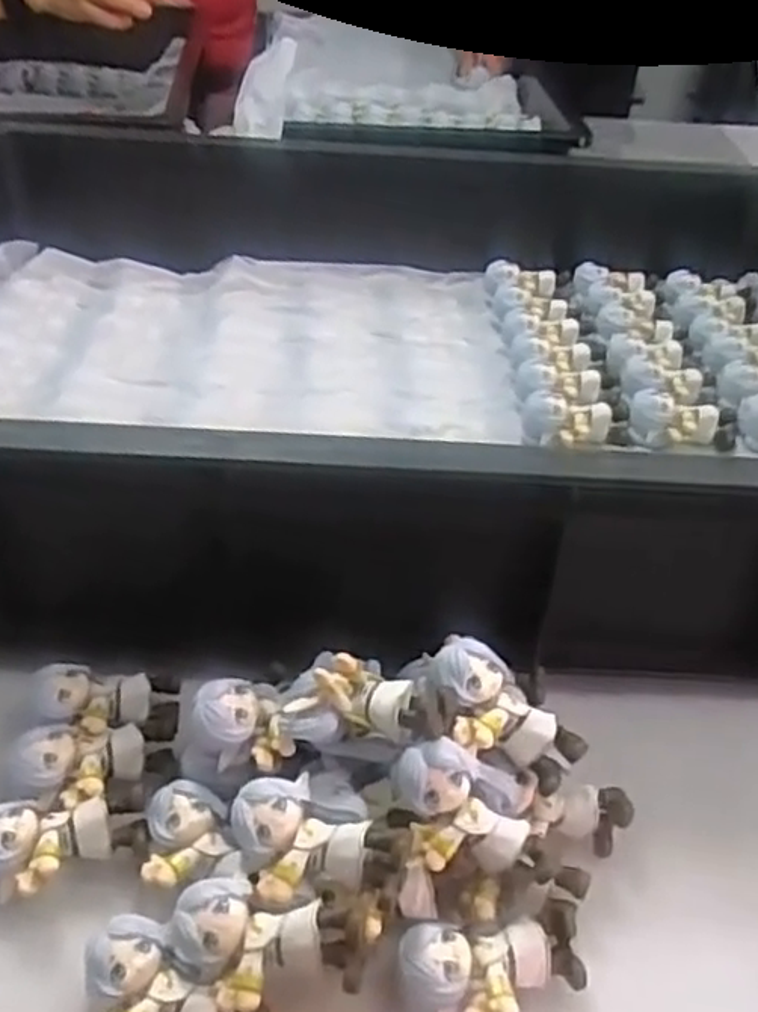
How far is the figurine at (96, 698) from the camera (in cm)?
39.1
